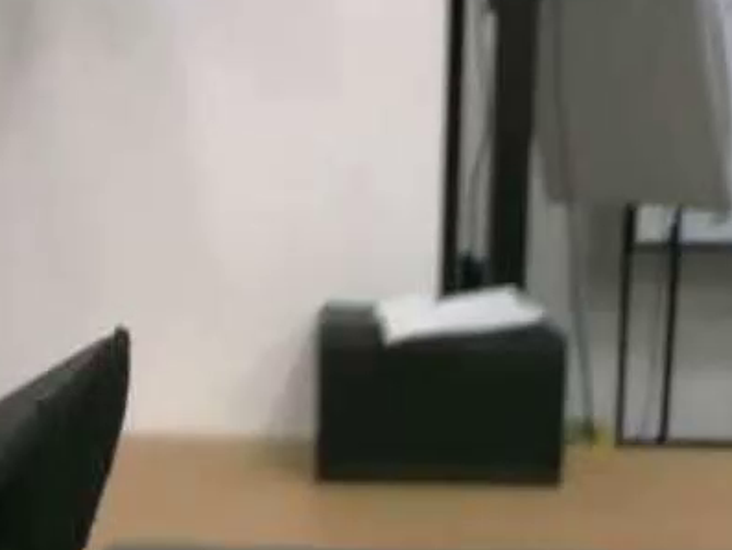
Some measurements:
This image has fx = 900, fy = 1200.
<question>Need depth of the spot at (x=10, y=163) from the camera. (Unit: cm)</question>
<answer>83 cm</answer>
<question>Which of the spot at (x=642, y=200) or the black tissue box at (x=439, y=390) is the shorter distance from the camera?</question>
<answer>the black tissue box at (x=439, y=390)</answer>
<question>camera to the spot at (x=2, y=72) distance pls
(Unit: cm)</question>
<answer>82 cm</answer>
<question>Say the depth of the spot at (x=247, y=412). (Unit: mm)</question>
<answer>843 mm</answer>
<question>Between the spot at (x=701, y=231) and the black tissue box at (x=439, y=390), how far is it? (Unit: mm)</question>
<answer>2389 mm</answer>
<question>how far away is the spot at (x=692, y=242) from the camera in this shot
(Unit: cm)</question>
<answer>286 cm</answer>
